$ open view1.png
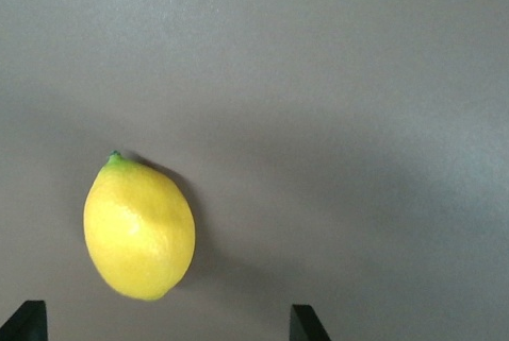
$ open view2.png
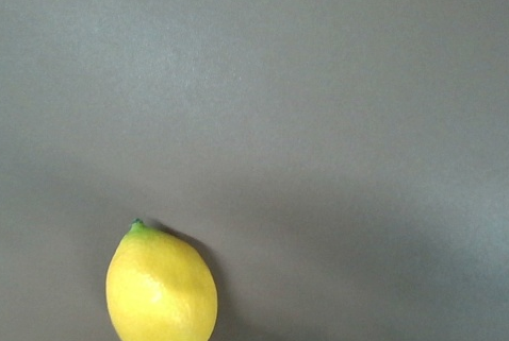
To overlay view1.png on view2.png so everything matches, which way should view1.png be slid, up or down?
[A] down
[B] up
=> A
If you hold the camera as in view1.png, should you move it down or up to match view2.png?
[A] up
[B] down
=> A
